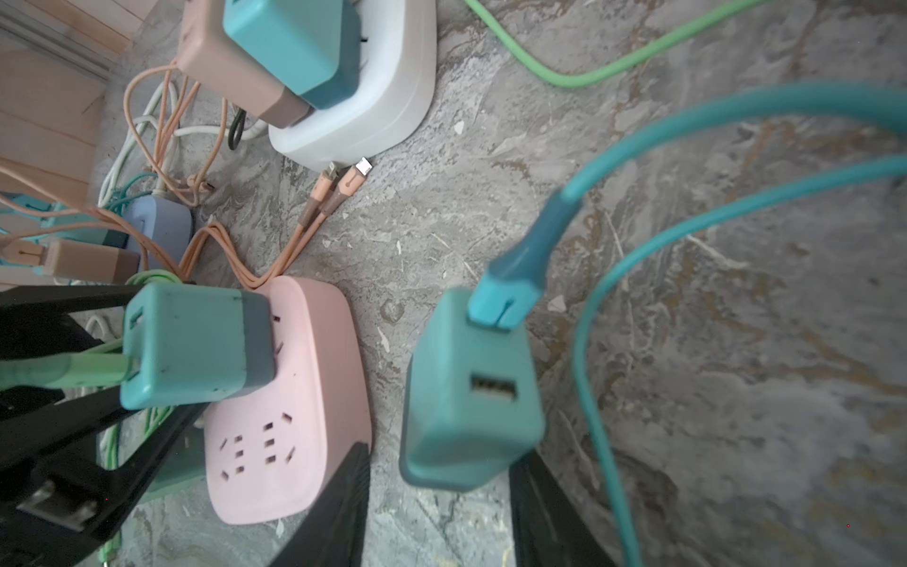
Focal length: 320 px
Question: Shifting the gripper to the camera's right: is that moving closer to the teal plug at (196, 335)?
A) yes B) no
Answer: B

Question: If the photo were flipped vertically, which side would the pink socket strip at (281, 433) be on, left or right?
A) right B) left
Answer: B

